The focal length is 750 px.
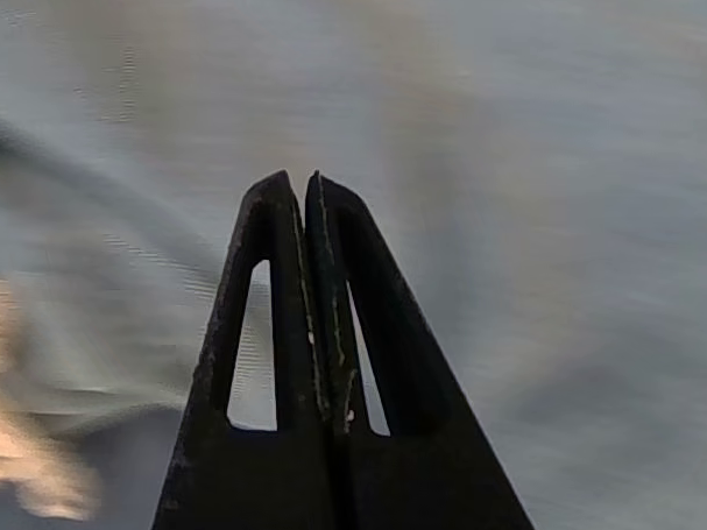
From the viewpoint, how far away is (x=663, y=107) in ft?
0.79

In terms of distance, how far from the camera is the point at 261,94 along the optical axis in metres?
0.22

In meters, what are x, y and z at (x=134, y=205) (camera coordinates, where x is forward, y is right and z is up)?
(0.209, -0.063, 0.017)

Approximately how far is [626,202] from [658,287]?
0.101 feet

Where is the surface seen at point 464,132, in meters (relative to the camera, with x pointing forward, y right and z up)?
(0.234, 0.032, 0.041)

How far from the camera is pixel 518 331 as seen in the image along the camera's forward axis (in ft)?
0.81

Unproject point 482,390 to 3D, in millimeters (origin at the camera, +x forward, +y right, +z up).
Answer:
(246, 39, -39)

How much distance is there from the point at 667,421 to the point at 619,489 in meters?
0.03

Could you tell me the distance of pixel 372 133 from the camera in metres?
0.23

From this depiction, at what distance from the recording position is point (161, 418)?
0.890ft

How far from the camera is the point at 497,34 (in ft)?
0.77

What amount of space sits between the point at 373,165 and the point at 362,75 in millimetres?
28

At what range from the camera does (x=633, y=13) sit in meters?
0.23

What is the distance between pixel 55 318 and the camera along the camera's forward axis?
21.4 centimetres

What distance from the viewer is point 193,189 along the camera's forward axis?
0.690ft

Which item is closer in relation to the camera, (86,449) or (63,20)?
(63,20)

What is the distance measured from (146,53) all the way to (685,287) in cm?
18.3

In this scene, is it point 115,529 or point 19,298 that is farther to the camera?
point 115,529

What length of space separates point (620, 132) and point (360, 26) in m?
0.09

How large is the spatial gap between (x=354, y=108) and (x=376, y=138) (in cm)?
1.1
